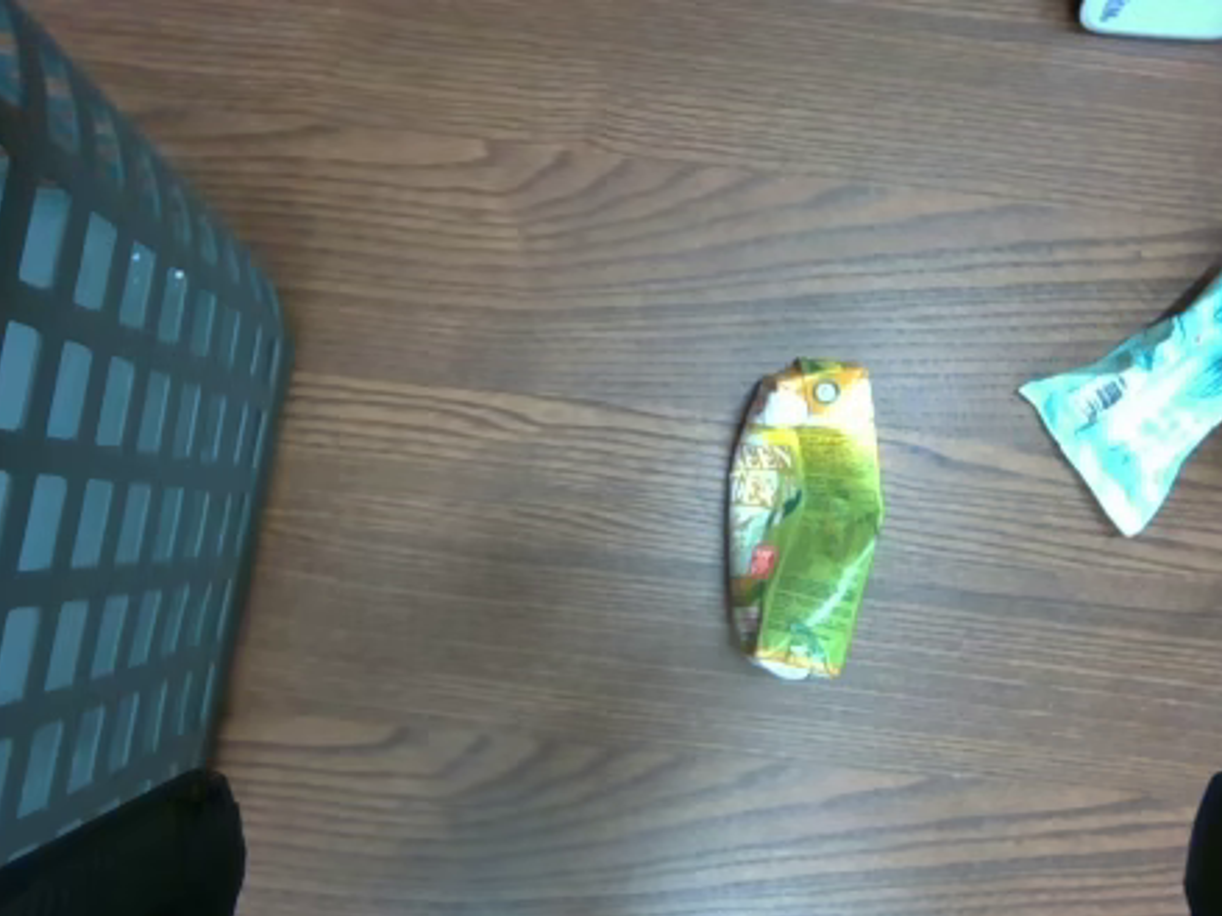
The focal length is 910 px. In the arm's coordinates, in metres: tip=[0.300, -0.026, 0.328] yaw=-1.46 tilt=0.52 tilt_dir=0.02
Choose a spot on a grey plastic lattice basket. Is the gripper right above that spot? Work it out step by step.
Grey plastic lattice basket: at (48, 352)
Going straight down, the gripper lands at: (657, 619)
Gap right in the picture ≈ -0.160 m
Gap up in the picture ≈ 0.080 m
Picture right, in the arm's axes = (cos(yaw), sin(yaw)) = (cos(-1.46), sin(-1.46)) = (0.111, -0.994)
Picture up, in the arm's axes = (-sin(yaw), cos(yaw)) = (0.994, 0.111)
Move = gap right × picture right + gap up × picture up = -0.160 × (0.111, -0.994) + 0.080 × (0.994, 0.111) = (0.062, 0.168) m
Target = tip + move = (0.300, -0.026) + (0.062, 0.168) = (0.362, 0.142) m
Distance to move = √(0.062² + 0.168²) = 0.179 m
Lined up (within 0.02 m)? 0.179 ≥ 0.02, so no
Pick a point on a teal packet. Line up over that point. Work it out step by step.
Teal packet: at (1131, 407)
Going straight down, the gripper lands at: (657, 619)
Gap right in the picture ≈ 0.222 m
Gap up in the picture ≈ 0.103 m
Picture right, in the arm's axes = (cos(yaw), sin(yaw)) = (cos(-1.46), sin(-1.46)) = (0.111, -0.994)
Picture up, in the arm's axes = (-sin(yaw), cos(yaw)) = (0.994, 0.111)
Move = gap right × picture right + gap up × picture up = 0.222 × (0.111, -0.994) + 0.103 × (0.994, 0.111) = (0.127, -0.209) m
Target = tip + move = (0.300, -0.026) + (0.127, -0.209) = (0.427, -0.235) m
Distance to move = √(0.127² + (-0.209)²) = 0.245 m
Already lined up (within 0.02 m)? 0.245 ≥ 0.02, so no
